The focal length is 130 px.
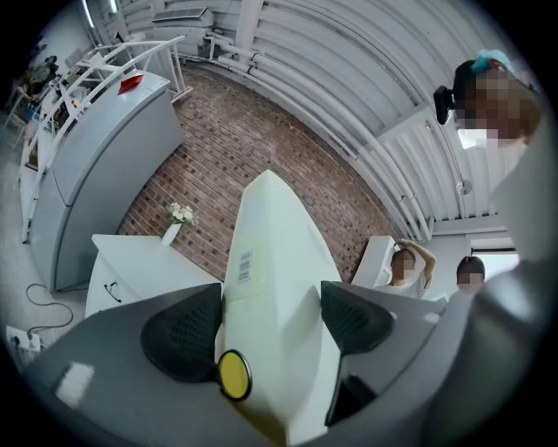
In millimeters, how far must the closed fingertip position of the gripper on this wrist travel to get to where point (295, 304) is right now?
35

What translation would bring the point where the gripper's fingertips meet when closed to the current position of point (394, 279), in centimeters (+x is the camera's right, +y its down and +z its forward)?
(88.0, 38.6, 64.6)

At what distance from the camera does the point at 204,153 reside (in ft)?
3.218

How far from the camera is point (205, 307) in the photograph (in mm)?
62

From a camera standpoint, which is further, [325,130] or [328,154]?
[328,154]

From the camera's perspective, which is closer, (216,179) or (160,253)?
(160,253)

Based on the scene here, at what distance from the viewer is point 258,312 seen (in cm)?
6.6

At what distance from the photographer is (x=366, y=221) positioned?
143.6 cm

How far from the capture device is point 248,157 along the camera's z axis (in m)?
1.088

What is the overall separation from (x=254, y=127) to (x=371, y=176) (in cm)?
144.2

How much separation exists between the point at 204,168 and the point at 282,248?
1.167 meters

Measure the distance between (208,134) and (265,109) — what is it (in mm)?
691

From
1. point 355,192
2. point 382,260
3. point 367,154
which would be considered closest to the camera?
point 382,260

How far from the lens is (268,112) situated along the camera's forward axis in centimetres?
120.2

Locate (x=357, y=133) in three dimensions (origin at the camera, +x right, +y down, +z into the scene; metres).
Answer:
(0.835, -0.924, 1.087)

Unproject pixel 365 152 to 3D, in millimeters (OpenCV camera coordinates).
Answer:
(962, -761, 1179)

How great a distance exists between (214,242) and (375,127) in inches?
82.90

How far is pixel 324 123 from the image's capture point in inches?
45.70

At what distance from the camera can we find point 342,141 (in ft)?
4.015

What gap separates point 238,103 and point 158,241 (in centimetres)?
153.4

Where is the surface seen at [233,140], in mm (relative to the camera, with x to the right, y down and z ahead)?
(-406, -754, 1063)

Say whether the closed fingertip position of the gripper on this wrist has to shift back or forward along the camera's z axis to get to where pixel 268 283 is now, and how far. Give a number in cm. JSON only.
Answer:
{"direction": "back", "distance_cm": 3.5}

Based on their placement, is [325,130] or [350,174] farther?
[350,174]

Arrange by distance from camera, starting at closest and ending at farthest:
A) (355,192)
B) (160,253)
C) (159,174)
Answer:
(160,253) < (159,174) < (355,192)

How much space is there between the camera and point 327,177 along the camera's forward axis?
1.315 m

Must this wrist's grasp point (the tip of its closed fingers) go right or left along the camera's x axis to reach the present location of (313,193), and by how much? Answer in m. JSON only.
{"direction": "right", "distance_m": 0.343}

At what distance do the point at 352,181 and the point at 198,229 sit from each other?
5.555 feet
